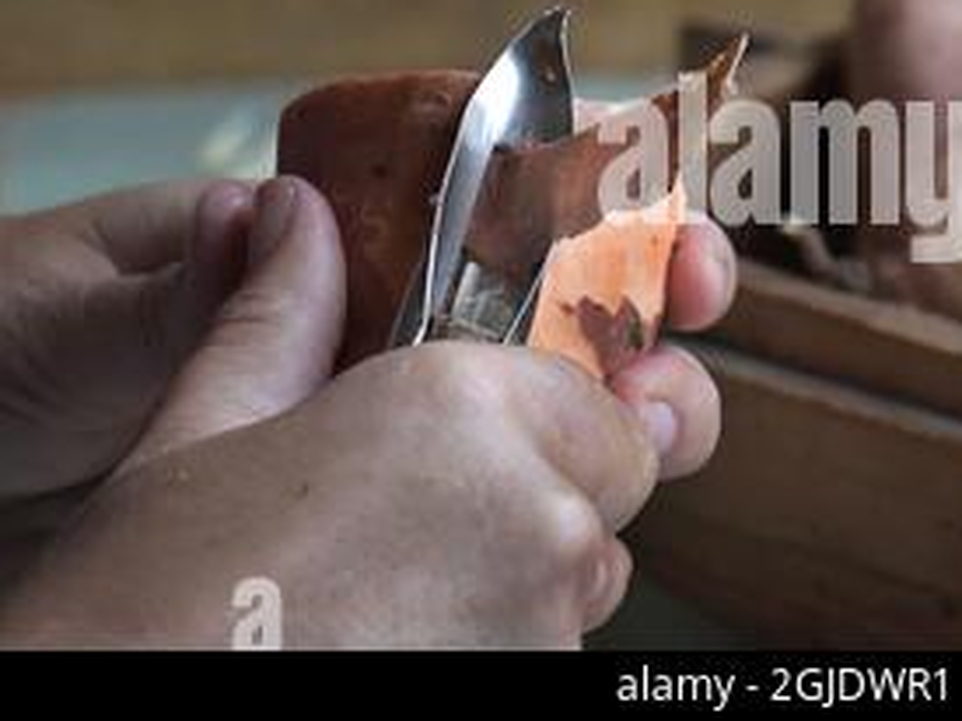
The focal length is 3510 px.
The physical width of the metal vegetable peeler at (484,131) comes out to 2.6 cm.
